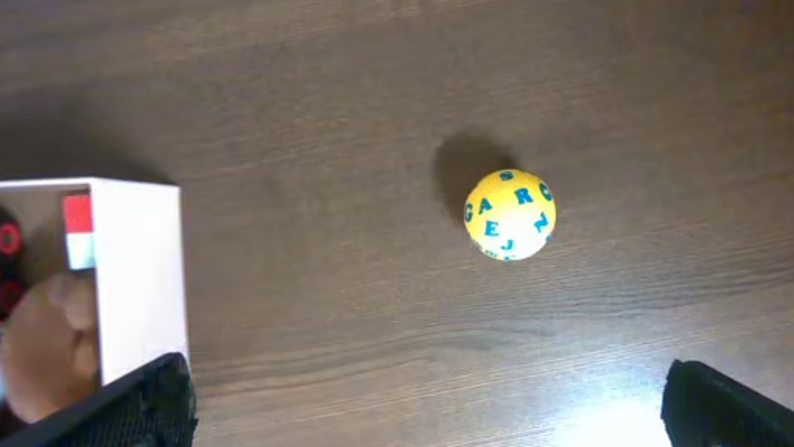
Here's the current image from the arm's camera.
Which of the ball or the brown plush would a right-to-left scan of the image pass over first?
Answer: the ball
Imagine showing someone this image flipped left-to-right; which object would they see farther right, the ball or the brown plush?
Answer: the brown plush
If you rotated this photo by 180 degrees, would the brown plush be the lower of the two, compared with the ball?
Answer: no
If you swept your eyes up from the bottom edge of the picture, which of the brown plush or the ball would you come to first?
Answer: the brown plush
